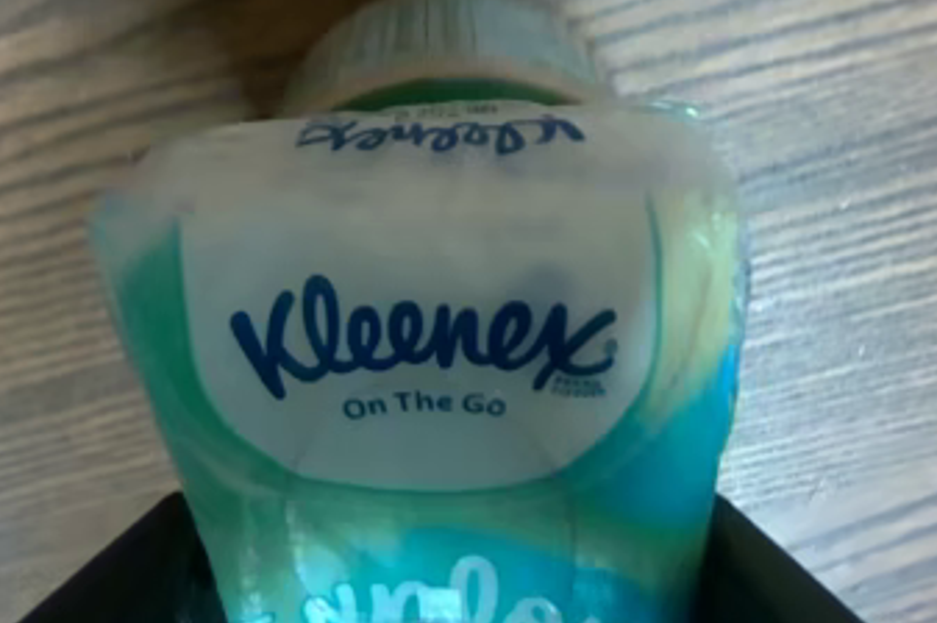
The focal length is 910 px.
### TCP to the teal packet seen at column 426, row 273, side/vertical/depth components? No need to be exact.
Right: 0 cm, up: 4 cm, back: 1 cm.

